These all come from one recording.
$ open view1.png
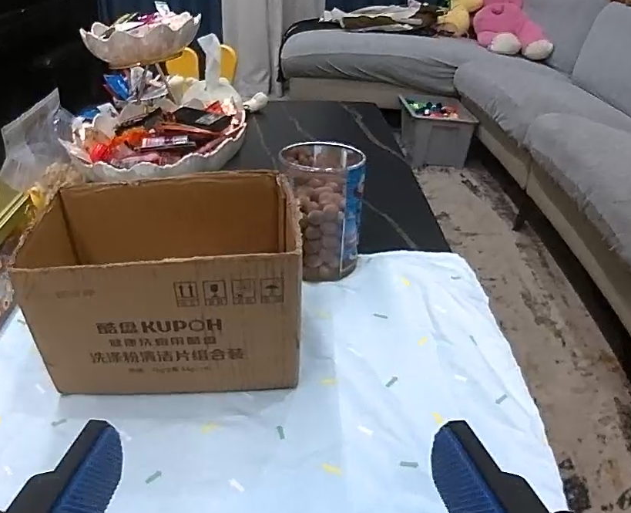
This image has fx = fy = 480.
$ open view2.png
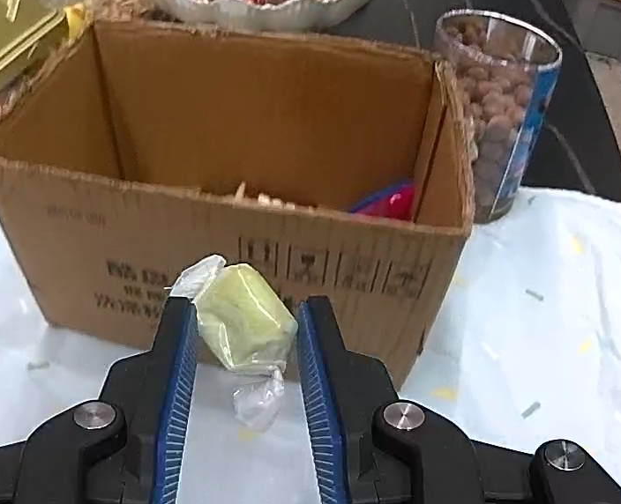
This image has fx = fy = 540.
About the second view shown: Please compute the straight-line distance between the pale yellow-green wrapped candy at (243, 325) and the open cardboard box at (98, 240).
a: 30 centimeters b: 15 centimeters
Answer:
b: 15 centimeters
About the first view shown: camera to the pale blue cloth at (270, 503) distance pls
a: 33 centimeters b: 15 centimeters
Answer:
a: 33 centimeters
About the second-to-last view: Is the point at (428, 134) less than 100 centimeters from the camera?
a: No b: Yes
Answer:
a: No
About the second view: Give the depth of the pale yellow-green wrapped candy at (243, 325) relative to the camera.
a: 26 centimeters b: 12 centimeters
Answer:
b: 12 centimeters
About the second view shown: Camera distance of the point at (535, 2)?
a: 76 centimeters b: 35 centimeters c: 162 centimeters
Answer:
a: 76 centimeters
